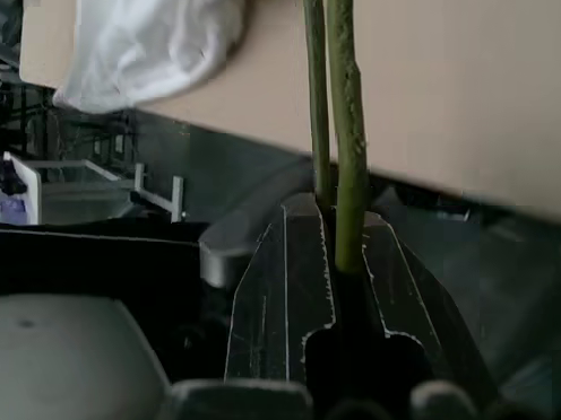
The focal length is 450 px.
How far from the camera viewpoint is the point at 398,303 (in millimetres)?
61

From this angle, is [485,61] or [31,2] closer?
[485,61]

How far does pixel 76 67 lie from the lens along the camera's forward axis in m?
0.418

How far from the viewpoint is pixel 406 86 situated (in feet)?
0.518

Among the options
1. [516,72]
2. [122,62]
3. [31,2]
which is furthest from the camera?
[31,2]

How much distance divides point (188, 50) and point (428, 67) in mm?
162

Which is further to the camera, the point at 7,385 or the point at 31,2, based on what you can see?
the point at 31,2

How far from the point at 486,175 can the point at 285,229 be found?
0.096m

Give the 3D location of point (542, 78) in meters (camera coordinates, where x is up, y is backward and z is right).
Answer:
(0.038, -0.124, 0.075)

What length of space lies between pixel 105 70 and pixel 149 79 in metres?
0.078

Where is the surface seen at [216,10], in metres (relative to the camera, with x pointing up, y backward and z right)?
(0.107, -0.236, -0.034)

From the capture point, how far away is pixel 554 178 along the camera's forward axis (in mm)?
125

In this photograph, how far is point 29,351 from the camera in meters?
0.302

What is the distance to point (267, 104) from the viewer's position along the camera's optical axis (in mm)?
220

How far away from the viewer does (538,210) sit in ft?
0.424

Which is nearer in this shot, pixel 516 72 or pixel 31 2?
pixel 516 72

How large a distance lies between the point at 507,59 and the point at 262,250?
0.107 meters

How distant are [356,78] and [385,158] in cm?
11.2

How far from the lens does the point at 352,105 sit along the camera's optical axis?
6.1cm

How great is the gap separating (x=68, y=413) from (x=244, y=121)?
20.0 centimetres

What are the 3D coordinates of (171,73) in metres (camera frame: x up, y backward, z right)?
(0.087, -0.284, -0.070)

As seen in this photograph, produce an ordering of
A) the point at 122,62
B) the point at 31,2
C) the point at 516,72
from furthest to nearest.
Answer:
the point at 31,2 > the point at 122,62 > the point at 516,72

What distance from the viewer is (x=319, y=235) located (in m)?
0.070
